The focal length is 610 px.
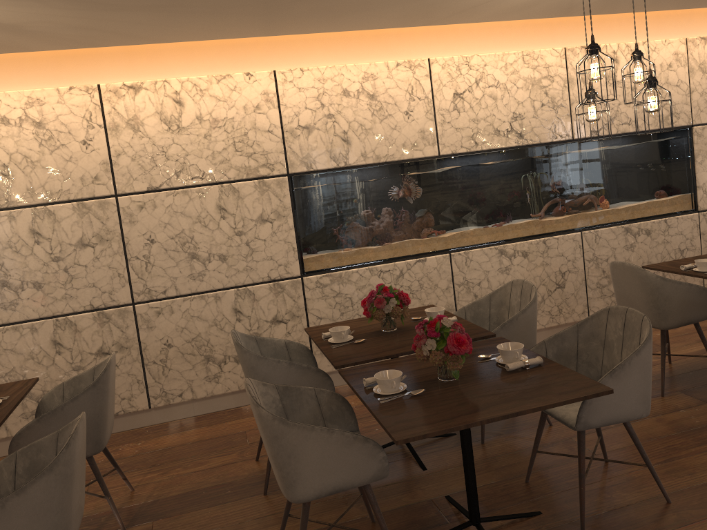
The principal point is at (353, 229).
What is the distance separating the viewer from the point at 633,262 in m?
5.49

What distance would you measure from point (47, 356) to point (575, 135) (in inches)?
178

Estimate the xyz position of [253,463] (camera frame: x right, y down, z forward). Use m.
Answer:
(-0.61, 1.42, 3.71)

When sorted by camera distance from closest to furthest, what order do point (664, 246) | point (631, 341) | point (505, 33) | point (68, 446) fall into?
point (68, 446) → point (631, 341) → point (505, 33) → point (664, 246)

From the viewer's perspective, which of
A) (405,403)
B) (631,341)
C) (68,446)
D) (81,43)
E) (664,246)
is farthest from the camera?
(664,246)

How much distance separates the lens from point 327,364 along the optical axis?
4.82 m

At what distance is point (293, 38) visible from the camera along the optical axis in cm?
464

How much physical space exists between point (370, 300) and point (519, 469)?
1207 millimetres

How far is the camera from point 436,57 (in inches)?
193

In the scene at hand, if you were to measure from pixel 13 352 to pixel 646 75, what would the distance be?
4471mm

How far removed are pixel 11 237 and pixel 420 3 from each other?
315cm

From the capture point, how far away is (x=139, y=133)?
172 inches

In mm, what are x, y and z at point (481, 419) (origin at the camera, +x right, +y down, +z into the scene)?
(472, 699, 2251)

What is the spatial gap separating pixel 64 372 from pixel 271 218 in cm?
183

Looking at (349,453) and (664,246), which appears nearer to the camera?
(349,453)

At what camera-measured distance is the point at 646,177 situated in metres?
5.49

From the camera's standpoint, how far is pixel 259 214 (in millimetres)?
4620

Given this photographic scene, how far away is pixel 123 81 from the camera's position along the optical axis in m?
4.35

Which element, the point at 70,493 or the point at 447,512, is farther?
the point at 447,512

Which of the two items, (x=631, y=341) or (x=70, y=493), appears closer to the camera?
(x=70, y=493)

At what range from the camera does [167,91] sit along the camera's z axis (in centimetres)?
440

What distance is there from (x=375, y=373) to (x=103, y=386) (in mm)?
1386

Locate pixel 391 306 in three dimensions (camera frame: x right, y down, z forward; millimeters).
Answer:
(218, 444, 3536)
